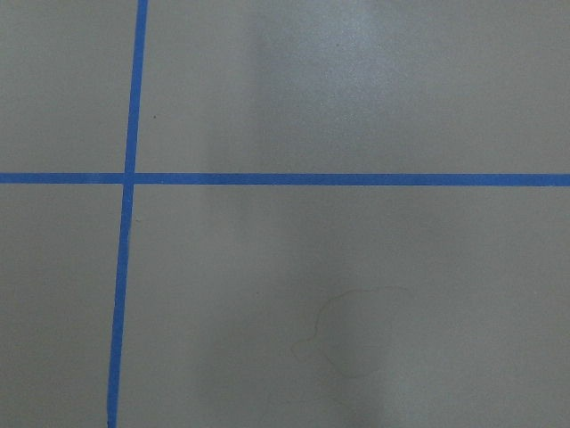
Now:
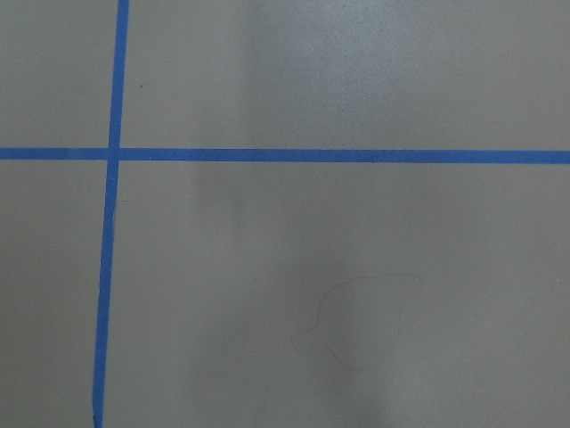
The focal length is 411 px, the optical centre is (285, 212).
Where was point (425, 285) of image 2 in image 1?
[414, 298]
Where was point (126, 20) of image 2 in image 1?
[141, 58]
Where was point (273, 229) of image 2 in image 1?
[275, 246]
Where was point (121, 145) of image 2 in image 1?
[136, 170]
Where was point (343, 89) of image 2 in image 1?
[337, 119]
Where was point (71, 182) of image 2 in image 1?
[90, 204]
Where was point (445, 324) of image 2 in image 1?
[433, 333]
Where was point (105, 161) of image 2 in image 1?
[121, 185]
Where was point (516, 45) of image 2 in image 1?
[493, 79]
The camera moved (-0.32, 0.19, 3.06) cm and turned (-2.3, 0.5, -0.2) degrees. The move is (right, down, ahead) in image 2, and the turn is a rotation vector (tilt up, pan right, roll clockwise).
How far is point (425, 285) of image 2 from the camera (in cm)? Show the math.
In image 1: (414, 298)
Lens distortion: small
Corrected for the turn = (414, 298) rotated by (2.3, -0.5, 0.2) degrees = (409, 281)
Parallax in x = 409 - 425 = -16 px
Pixels from centre = 409 - 285 = 124 px
Depth = (focal length * move right - pixels from centre * move ahead) / parallax = (411 * (-0.32) - 124 * 3.06) / (-16) = (-131.52 - 379.44) / (-16) = -510.96 / (-16) = 31.9 cm
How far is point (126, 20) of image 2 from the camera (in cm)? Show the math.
In image 1: (141, 58)
Lens distortion: small
Corrected for the turn = (141, 58) rotated by (2.3, -0.5, 0.2) degrees = (135, 38)
Parallax in y = 38 - 20 = 18 px
Pixels from centre = 38 - 212 = -174 px
Depth = (focal length * move down - pixels from centre * move ahead) / parallax = (411 * 0.19 - (-174) * 3.06) / 18 = (78.09 - (-532.44)) / 18 = 610.53 / 18 = 33.9 cm
